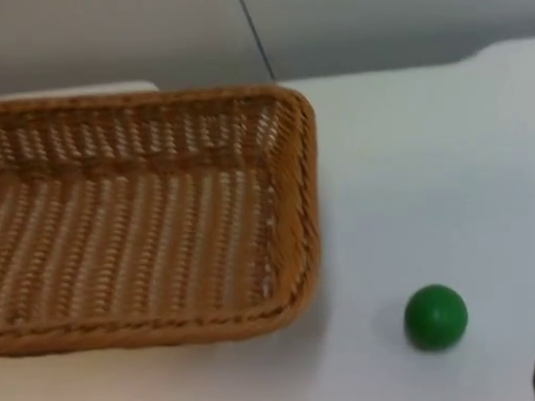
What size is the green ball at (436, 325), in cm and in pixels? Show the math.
Physical size ≈ 4.3 cm
Opposite edges: (436, 284), (436, 350)
Size in the image = 350 − 284 = 66 px
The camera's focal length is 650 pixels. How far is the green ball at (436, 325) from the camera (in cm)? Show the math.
Distance from the camera = focal length × physical size / size in the image = 650 × 4.3 / 66 = 42.3 cm
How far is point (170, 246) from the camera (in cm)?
55.3
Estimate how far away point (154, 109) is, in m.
0.574
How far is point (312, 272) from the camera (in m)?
0.421
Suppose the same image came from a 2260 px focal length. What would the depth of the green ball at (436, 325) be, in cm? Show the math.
Distance from the camera = focal length × physical size / size in the image = 2260 × 4.3 / 66 = 147.2 cm
